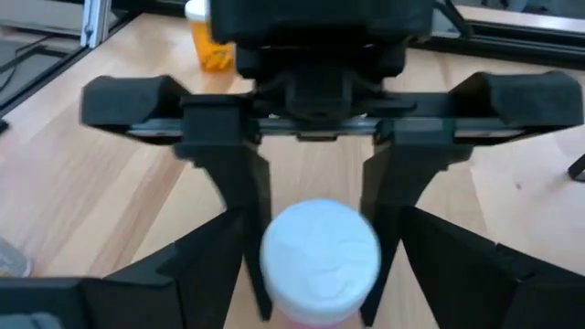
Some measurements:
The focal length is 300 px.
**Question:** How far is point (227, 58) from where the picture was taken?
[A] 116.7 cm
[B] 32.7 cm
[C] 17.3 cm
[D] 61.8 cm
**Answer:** B

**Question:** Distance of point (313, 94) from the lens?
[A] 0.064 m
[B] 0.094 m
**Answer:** B

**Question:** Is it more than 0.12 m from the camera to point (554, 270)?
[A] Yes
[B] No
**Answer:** B

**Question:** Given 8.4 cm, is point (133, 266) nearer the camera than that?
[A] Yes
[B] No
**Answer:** A

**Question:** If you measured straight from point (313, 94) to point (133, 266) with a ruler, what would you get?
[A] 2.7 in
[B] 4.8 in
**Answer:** A

